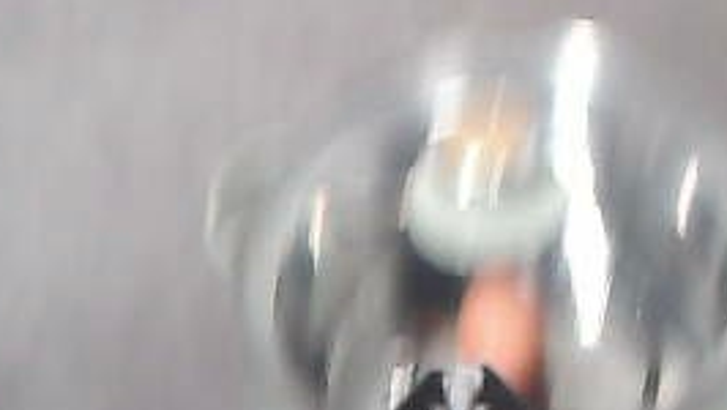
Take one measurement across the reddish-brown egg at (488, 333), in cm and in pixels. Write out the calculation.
Real size ~ 4.0 cm
Opposite edges: (455, 333), (542, 333)
Size in the image = 542 - 455 = 87 px
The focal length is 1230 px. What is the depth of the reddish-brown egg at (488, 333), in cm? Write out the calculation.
Depth = focal length * real size / size in the image = 1230 * 4.0 / 87 = 56.6 cm
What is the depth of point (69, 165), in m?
0.810
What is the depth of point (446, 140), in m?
0.500
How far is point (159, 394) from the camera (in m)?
0.670
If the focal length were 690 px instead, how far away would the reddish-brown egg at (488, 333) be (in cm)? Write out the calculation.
Depth = focal length * real size / size in the image = 690 * 4.0 / 87 = 31.7 cm
